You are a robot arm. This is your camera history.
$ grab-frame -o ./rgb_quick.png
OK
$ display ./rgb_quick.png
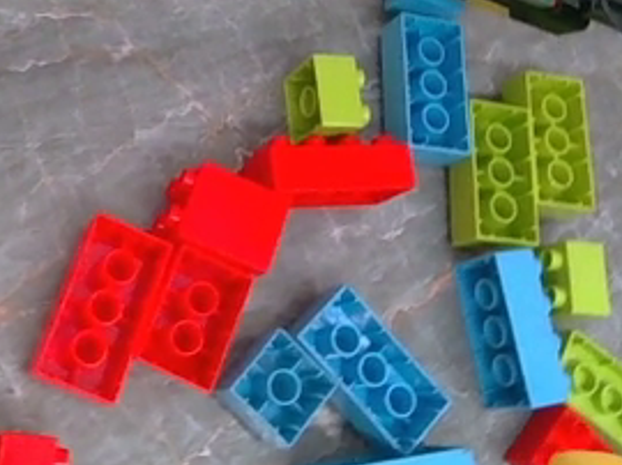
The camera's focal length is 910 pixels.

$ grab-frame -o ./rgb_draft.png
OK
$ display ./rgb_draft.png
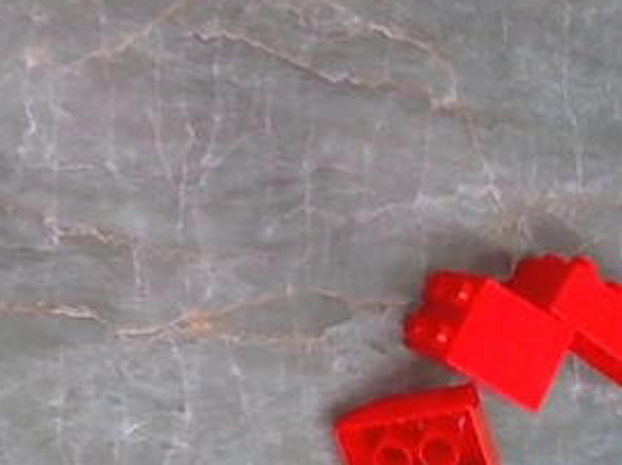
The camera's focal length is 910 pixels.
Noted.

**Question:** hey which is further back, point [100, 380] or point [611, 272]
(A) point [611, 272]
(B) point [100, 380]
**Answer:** (A)

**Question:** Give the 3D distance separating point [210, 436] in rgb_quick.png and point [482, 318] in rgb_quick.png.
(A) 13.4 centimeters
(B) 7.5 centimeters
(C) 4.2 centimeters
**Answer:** (A)

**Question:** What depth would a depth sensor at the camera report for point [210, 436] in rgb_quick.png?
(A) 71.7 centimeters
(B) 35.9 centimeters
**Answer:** (B)

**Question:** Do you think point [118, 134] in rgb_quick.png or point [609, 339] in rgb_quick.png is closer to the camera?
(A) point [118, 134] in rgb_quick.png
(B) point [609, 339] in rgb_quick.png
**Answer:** (A)

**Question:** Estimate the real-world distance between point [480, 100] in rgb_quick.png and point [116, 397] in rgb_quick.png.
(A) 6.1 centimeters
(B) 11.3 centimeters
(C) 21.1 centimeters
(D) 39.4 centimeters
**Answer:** (C)

